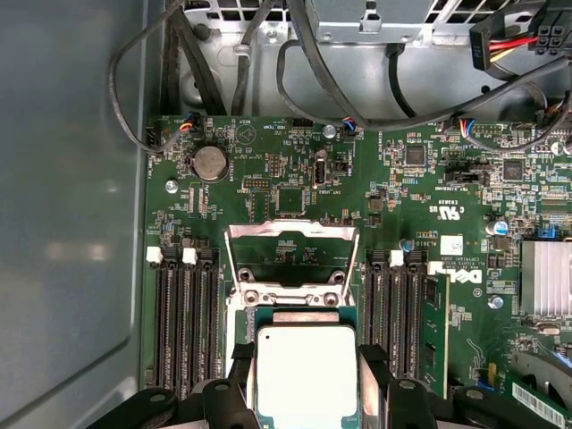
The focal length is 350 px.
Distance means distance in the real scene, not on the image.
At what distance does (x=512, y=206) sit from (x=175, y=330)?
21.4 centimetres

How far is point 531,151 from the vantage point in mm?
209

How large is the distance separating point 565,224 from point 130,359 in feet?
0.878

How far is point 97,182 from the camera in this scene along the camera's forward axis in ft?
0.554

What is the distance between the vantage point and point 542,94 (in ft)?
0.668

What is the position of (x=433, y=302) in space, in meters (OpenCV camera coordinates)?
(0.080, 0.045, 0.191)

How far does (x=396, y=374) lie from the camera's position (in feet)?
0.674

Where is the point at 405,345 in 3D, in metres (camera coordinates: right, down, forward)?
(0.070, 0.074, 0.206)

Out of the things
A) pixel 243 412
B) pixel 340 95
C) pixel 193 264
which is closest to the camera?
pixel 243 412

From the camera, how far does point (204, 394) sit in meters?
0.104

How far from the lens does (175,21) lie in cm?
21.7

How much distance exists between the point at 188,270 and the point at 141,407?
11.7 centimetres

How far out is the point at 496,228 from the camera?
0.655 ft

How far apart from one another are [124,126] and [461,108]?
185mm

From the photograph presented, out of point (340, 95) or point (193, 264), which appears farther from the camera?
point (193, 264)

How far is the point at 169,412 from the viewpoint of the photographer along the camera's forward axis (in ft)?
0.314

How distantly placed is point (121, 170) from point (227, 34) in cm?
11.7

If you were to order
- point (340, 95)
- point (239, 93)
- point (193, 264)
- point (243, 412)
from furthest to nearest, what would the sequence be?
point (239, 93) → point (193, 264) → point (340, 95) → point (243, 412)

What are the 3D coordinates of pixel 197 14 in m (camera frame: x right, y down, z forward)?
(-0.055, -0.127, 0.216)

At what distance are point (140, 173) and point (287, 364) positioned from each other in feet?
0.460

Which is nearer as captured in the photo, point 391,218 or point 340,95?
point 340,95

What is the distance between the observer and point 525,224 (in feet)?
0.681
